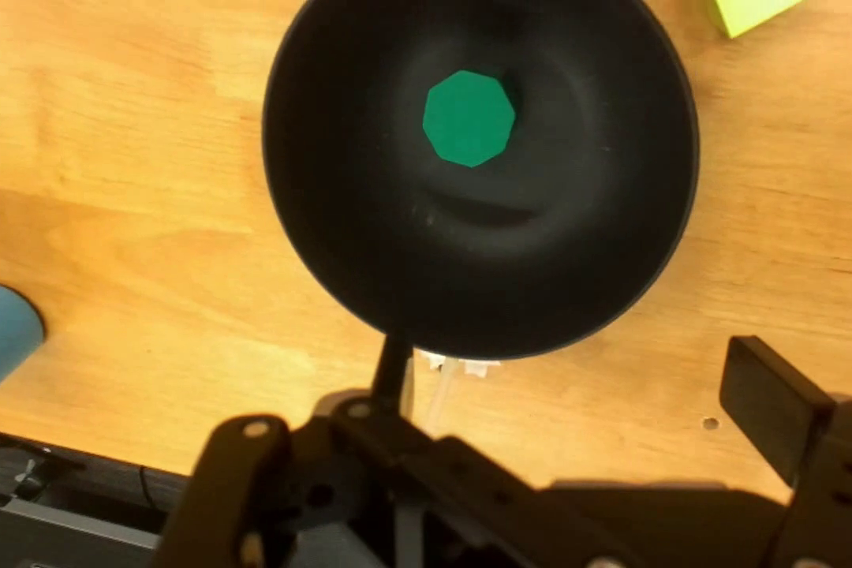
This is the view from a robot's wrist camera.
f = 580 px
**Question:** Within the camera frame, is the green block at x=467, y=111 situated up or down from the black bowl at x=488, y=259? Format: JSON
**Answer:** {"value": "up"}

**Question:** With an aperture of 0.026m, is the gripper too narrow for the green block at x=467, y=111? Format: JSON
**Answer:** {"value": true}

